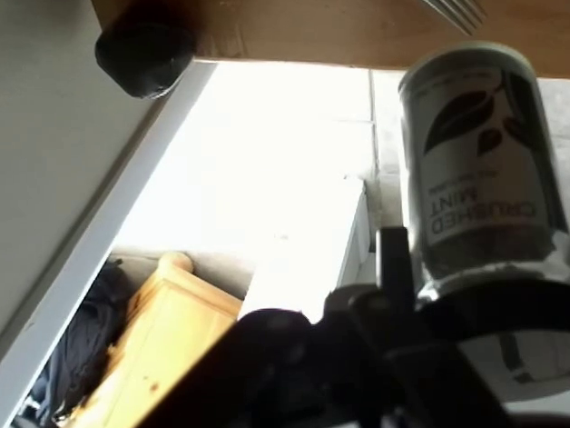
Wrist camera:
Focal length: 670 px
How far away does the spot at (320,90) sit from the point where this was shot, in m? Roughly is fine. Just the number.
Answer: 1.44
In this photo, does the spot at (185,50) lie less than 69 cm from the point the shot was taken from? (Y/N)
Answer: Y.
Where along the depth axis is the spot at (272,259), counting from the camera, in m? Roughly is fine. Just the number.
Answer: 1.73
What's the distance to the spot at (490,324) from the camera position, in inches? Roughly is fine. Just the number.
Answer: 5
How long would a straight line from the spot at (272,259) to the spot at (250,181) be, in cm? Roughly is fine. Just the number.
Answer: 21
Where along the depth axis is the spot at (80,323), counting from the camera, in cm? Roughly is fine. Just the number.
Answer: 205
